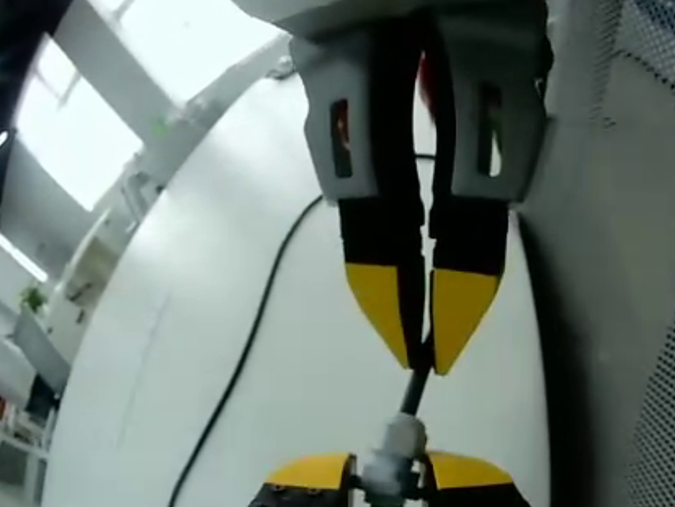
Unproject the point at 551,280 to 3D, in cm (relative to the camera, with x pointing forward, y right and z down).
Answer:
(22.7, 16.2, 1.7)

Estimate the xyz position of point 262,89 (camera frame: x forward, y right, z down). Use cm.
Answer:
(151.0, -37.8, -79.1)

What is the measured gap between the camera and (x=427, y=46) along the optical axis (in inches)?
3.82

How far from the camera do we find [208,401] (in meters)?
0.343

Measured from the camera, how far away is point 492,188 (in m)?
0.088

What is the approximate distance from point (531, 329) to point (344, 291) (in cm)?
17.8

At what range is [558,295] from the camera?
21.7 centimetres

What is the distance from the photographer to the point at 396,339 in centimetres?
12.0

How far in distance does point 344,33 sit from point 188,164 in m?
1.354

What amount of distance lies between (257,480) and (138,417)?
28.6 cm

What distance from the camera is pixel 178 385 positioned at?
39.6 cm

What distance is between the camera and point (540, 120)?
7.6cm

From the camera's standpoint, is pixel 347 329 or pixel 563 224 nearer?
pixel 563 224

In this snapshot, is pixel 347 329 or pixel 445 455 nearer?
pixel 445 455

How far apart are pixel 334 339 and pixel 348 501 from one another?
22.6 cm

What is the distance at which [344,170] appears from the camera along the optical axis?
116mm
